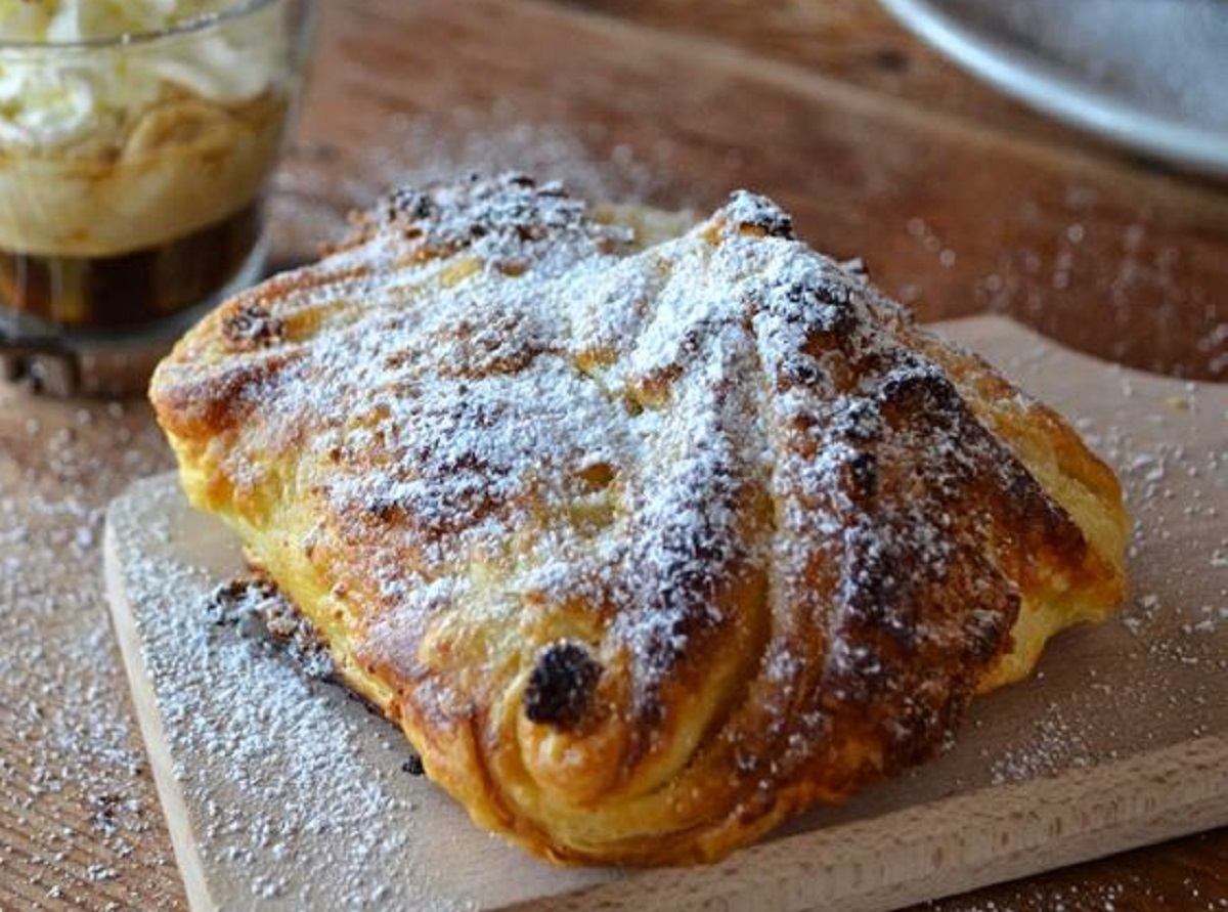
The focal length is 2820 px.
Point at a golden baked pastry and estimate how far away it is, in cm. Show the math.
Location: (639, 508)
Edge pixels: (152, 390), (1095, 618)
Size in pixels = sqrt((1095 - 152)**2 + (618 - 390)**2) = 970 px
Physical size ~ 12.5 cm
Distance from the camera = focal length * physical size / size in pixels = 2820 * 12.5 / 970 = 36.3 cm
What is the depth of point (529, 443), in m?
0.368
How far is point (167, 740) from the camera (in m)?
0.376
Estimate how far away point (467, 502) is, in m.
0.361
